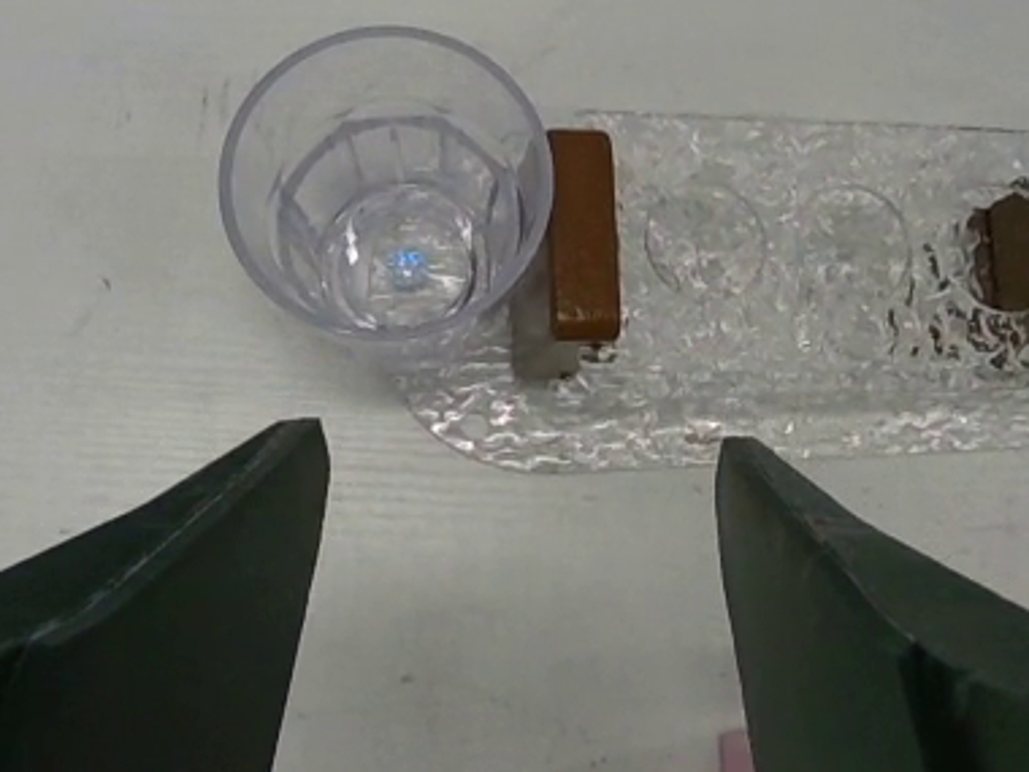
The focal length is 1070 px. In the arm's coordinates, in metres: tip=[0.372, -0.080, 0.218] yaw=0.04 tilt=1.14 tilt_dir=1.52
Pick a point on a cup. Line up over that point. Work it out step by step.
Cup: at (385, 158)
Spot straight below the gripper: (429, 537)
Offset right in the image ≈ -0.020 m
Offset up in the image ≈ 0.115 m
Image right, in the arm's axes = (cos(yaw), sin(yaw)) = (cos(0.04), sin(0.04)) = (0.999, 0.040)
Image up, in the arm's axes = (-sin(yaw), cos(yaw)) = (-0.040, 0.999)
Move = offset right × image right + offset up × image up = -0.020 × (0.999, 0.040) + 0.115 × (-0.040, 0.999) = (-0.025, 0.114) m
New position = tip + move = (0.372, -0.080) + (-0.025, 0.114) = (0.347, 0.034) m
Distance to move = √((-0.025)² + 0.114²) = 0.117 m
Lined up already (within 0.02 m)? 0.117 ≥ 0.02, so no
